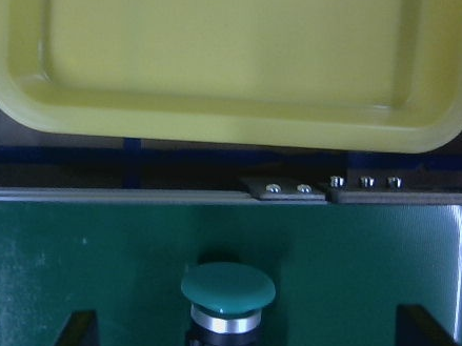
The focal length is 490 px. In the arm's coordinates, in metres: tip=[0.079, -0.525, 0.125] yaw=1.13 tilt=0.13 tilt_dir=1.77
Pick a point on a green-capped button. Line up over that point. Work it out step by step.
Green-capped button: at (222, 288)
Going straight down, the gripper lands at: (220, 266)
Offset right in the image ≈ 0.000 m
Offset up in the image ≈ -0.007 m
Image right, in the arm's axes = (cos(yaw), sin(yaw)) = (cos(1.13), sin(1.13)) = (0.427, 0.904)
Image up, in the arm's axes = (-sin(yaw), cos(yaw)) = (-0.904, 0.427)
Move = offset right * image right + offset up * image up = 0.000 * (0.427, 0.904) + (-0.007) * (-0.904, 0.427) = (0.006, -0.003) m
New position = tip + move = (0.079, -0.525) + (0.006, -0.003) = (0.085, -0.528) m
Distance to move = sqrt(0.006^2 + (-0.003)^2) = 0.007 m
Lined up already (within 0.02 m)? 0.007 < 0.02, so yes
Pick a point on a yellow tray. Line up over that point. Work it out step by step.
Yellow tray: at (302, 18)
Going straight down, the gripper lands at: (220, 266)
Offset right in the image ≈ 0.058 m
Offset up in the image ≈ 0.123 m
Image right, in the arm's axes = (cos(yaw), sin(yaw)) = (cos(1.13), sin(1.13)) = (0.427, 0.904)
Image up, in the arm's axes = (-sin(yaw), cos(yaw)) = (-0.904, 0.427)
Move = offset right * image right + offset up * image up = 0.058 * (0.427, 0.904) + 0.123 * (-0.904, 0.427) = (-0.086, 0.105) m
New position = tip + move = (0.079, -0.525) + (-0.086, 0.105) = (-0.007, -0.420) m
Distance to move = sqrt((-0.086)^2 + 0.105^2) = 0.136 m
Lined up already (within 0.02 m)? 0.136 >= 0.02, so no
